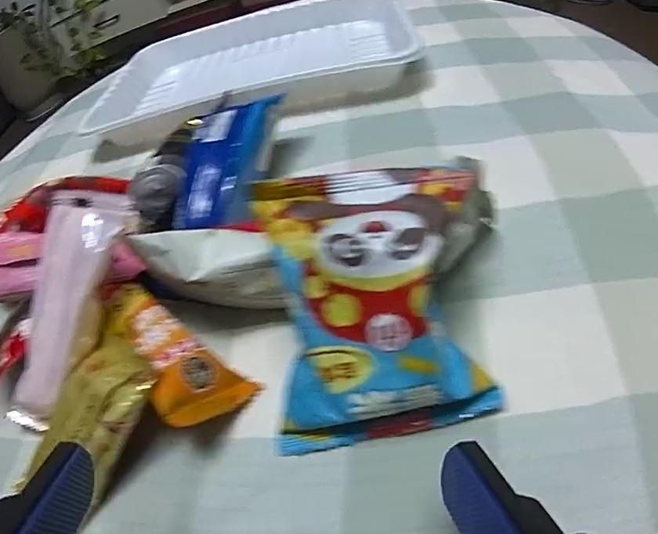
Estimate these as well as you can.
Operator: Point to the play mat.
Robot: Not visible
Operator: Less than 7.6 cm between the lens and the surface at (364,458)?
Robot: No
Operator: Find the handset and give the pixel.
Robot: Not in this picture
